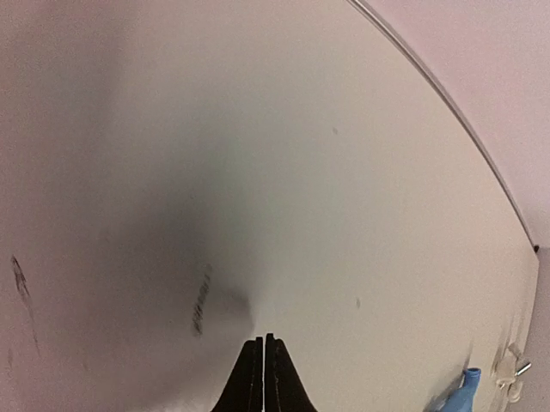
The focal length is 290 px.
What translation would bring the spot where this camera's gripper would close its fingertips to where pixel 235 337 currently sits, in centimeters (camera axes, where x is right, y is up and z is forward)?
(-1.3, -0.1, 1.1)

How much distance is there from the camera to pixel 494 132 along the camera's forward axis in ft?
0.938

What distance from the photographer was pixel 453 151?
212 mm

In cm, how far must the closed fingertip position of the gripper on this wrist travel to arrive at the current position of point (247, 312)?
1.8

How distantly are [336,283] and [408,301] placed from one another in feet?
0.236

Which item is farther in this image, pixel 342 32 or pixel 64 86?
pixel 342 32

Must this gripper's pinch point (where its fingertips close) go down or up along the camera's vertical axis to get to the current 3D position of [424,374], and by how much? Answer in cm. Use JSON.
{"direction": "down", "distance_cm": 8.8}

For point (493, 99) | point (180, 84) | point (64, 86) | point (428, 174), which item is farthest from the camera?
point (493, 99)

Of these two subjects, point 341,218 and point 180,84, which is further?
point 341,218

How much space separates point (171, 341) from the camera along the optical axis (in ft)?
0.300

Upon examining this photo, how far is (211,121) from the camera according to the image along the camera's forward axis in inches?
4.10

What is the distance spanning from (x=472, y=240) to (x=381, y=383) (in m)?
0.166

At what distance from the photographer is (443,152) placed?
0.659 feet

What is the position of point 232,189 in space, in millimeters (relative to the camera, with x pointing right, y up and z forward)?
(-13, 4, 107)

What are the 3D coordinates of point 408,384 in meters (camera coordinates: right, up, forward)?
(0.104, -0.136, 0.170)

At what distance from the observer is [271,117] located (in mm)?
118

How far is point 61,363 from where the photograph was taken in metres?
0.070

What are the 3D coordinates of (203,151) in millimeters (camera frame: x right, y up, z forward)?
(-23, 18, 102)

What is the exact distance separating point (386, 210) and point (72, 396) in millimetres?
170

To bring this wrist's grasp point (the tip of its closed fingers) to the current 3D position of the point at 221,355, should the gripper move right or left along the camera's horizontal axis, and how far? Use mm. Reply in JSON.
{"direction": "left", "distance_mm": 18}

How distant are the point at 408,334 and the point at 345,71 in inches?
6.66

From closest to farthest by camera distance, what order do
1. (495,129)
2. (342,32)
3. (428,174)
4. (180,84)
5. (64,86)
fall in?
(64,86), (180,84), (342,32), (428,174), (495,129)

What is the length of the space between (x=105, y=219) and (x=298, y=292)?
0.082 metres

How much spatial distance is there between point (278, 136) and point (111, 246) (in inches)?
3.04

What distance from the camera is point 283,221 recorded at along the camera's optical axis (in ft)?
0.388

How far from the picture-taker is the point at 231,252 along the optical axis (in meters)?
0.106

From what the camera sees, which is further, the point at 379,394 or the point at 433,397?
the point at 433,397
